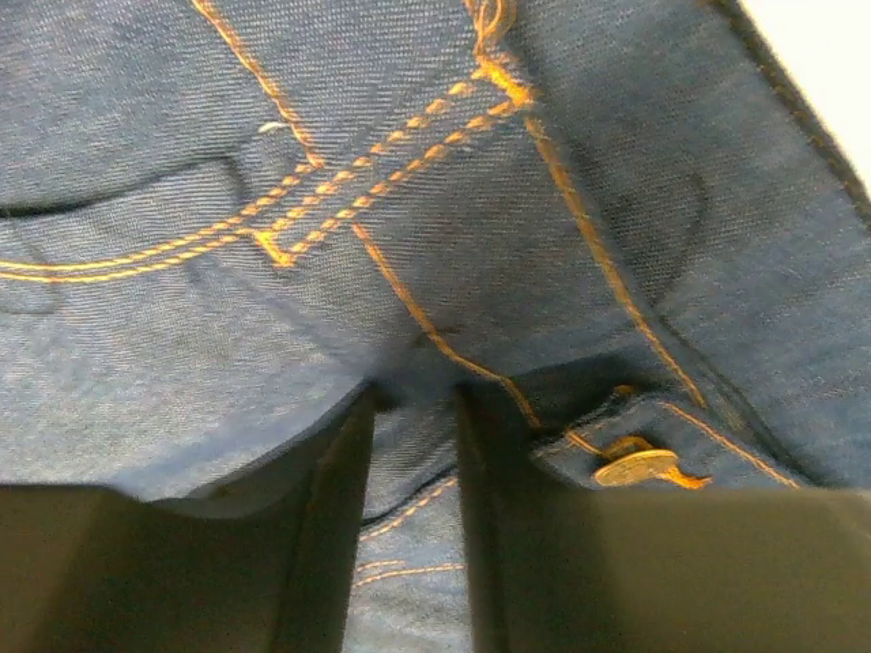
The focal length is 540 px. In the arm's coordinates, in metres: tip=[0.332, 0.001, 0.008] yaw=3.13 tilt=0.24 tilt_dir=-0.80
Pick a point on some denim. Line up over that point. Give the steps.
Denim: at (648, 227)
Going straight down, the gripper lands at: (413, 393)
Offset right in the picture ≈ 0.047 m
Offset up in the picture ≈ 0.061 m
Picture right, in the arm's axes = (cos(yaw), sin(yaw)) = (cos(3.13), sin(3.13)) = (-1.000, 0.012)
Picture up, in the arm's axes = (-sin(yaw), cos(yaw)) = (-0.012, -1.000)
Move = offset right × picture right + offset up × picture up = 0.047 × (-1.000, 0.012) + 0.061 × (-0.012, -1.000) = (-0.048, -0.060) m
New position = tip + move = (0.332, 0.001) + (-0.048, -0.060) = (0.284, -0.059) m
Distance to move = √((-0.048)² + (-0.060)²) = 0.077 m
Lined up before moving (within 0.02 m)? 0.077 ≥ 0.02, so no
